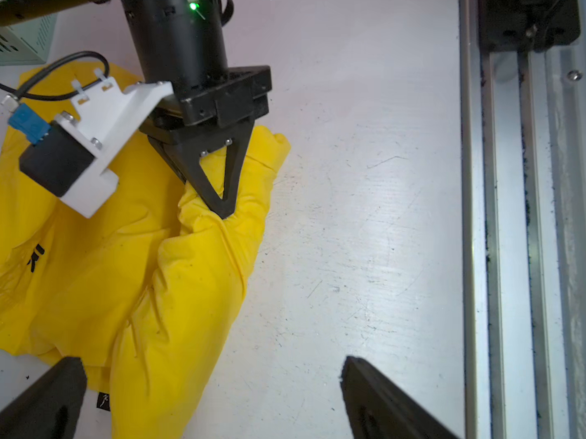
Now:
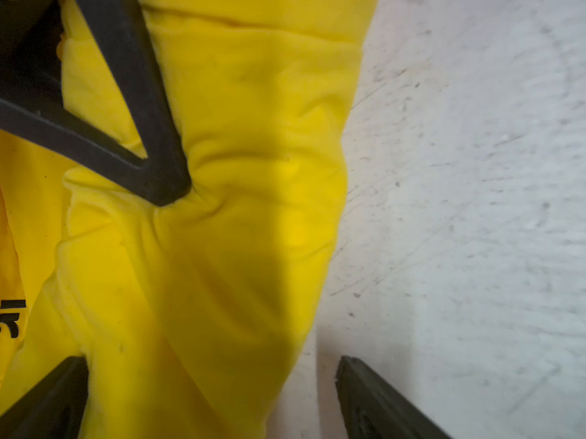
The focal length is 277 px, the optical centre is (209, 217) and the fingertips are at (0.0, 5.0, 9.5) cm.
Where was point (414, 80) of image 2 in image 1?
[295, 181]
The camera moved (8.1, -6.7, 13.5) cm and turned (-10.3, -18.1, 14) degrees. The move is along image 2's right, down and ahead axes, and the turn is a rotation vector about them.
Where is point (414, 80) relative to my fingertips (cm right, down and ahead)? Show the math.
In image 1: (295, 181)
Lens distortion: small
With the camera's turn undone = (295, 181) rotated by (10.3, 18.1, -14) degrees = (391, 81)
Parallax in x = 391 - 414 = -23 px
Pixels from centre = 391 - 209 = 182 px
Depth = (focal length * move right - pixels from centre * move ahead) / parallax = (277 * 8.1 - 182 * 13.5) / (-23) = (2243.7 - 2457) / (-23) = -213.3 / (-23) = 9.3 cm
Right of the camera ~ 6.9 cm
Down from the camera ~ -4.3 cm
Offset = (right, down, depth) - fingertips = (6.9, -4.3, 9.3) - (0.0, 5.0, 9.5) = (6.9, -9.3, -0.2) cm
Would the fingertips close on that exact spot? no
